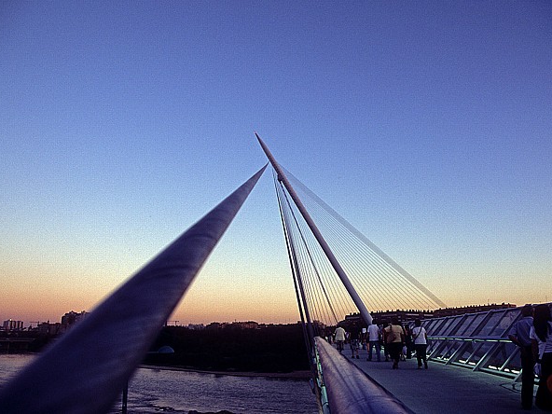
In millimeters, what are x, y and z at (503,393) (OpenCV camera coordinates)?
(3879, 3180, 7726)

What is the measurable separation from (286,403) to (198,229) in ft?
155

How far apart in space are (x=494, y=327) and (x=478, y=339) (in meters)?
0.62

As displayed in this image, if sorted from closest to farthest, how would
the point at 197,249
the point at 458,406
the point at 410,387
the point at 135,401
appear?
the point at 197,249, the point at 458,406, the point at 410,387, the point at 135,401

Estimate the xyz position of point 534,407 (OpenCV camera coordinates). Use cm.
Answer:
(366, 284, 640)

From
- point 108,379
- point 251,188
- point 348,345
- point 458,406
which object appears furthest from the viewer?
point 348,345

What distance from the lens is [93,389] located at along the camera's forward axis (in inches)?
17.9

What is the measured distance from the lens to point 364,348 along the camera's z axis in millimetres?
29421

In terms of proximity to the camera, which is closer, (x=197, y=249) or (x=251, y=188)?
(x=197, y=249)

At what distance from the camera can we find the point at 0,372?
70.4m

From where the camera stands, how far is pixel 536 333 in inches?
214

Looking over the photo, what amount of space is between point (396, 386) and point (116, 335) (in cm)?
908

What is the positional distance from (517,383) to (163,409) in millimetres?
37253

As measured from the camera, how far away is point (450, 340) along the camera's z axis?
1568cm

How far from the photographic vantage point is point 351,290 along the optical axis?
48.2 feet

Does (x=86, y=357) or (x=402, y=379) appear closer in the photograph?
(x=86, y=357)

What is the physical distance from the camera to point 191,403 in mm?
46059

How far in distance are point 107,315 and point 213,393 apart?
59.1 metres

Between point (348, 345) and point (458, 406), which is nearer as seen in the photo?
point (458, 406)

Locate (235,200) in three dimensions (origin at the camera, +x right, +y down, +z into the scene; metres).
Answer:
(-0.12, -0.02, 1.35)

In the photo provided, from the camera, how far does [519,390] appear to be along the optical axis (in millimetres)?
8023

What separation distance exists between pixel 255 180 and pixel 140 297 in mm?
1476

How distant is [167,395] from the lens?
51.4 meters
